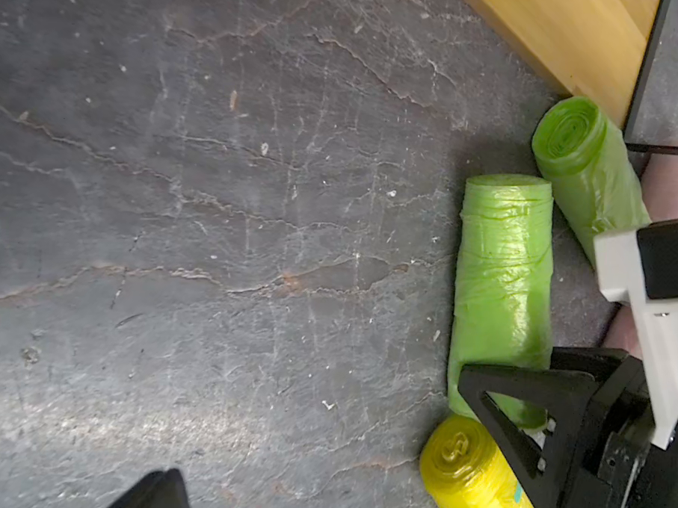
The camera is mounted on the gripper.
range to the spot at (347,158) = 23 cm
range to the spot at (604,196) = 29 cm
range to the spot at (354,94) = 23 cm
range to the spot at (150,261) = 20 cm
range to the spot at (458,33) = 25 cm
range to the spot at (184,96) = 19 cm
